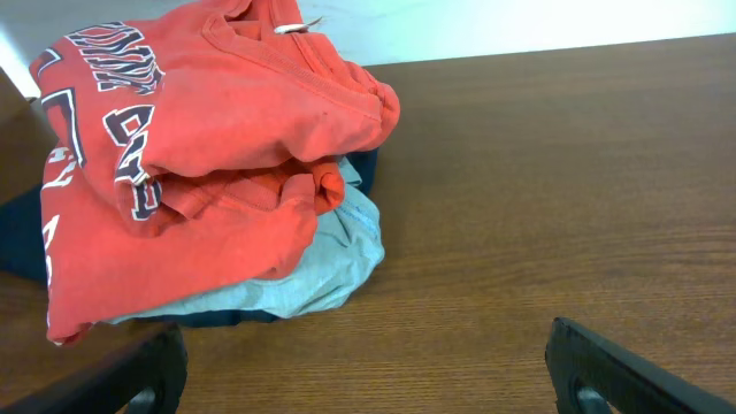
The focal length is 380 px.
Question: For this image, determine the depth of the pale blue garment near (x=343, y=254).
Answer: ~254 millimetres

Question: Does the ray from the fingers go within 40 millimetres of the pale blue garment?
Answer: no

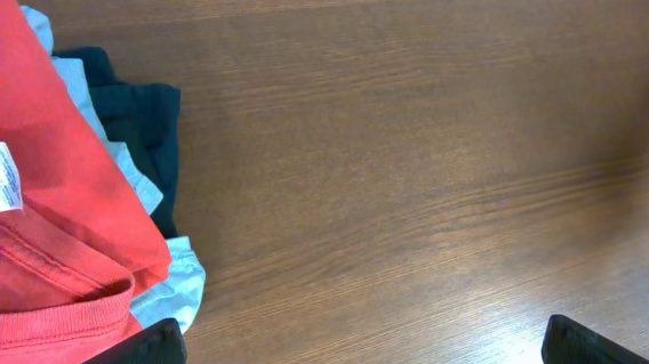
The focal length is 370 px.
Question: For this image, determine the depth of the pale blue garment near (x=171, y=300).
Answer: ~265 millimetres

